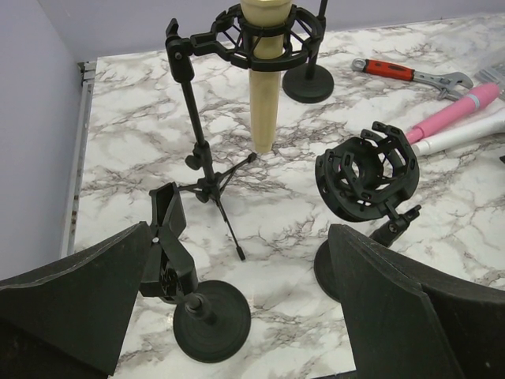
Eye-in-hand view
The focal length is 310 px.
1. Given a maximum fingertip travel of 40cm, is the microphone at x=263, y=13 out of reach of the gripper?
No.
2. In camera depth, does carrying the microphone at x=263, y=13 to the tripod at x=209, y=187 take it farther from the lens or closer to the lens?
farther
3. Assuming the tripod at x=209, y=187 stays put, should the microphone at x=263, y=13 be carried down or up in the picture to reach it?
down
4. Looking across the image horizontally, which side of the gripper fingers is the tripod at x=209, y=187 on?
left
